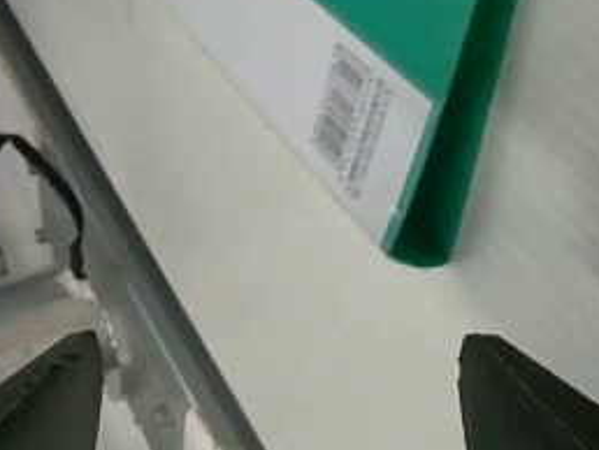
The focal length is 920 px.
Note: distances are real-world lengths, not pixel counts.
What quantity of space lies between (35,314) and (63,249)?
5.2 centimetres

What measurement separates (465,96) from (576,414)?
0.084 meters

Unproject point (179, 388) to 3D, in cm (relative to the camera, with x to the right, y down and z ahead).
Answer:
(-5.3, 7.2, 40.4)

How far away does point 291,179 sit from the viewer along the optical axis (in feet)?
0.849

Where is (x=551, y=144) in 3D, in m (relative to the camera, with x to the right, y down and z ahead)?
(0.044, -0.014, 0.161)

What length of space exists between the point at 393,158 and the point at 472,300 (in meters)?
0.035

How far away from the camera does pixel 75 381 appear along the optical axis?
132 mm

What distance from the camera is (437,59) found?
0.579 feet

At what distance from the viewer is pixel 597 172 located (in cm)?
15.3

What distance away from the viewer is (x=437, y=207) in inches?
7.63

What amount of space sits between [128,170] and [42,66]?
14.6 cm

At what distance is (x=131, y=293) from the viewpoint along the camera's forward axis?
418 mm

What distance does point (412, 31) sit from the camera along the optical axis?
0.182 m

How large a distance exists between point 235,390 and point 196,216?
74mm

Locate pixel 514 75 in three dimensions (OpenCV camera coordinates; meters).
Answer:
(0.038, -0.027, 0.164)

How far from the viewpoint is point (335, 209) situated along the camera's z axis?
241 millimetres

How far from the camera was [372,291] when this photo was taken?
0.776ft
